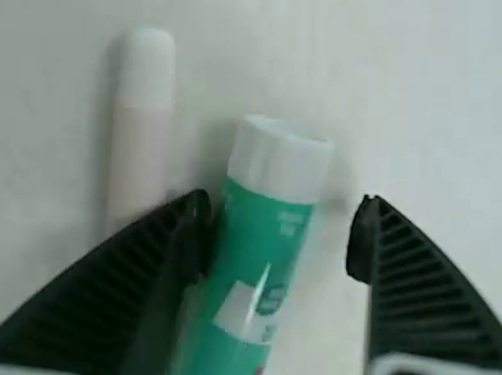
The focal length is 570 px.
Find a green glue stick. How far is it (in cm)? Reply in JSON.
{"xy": [257, 272], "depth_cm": 13.1}
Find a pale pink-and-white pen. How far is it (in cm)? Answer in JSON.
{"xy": [142, 119], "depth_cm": 13.3}
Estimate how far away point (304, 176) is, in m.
0.130
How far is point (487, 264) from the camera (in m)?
0.165
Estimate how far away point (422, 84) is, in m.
0.151
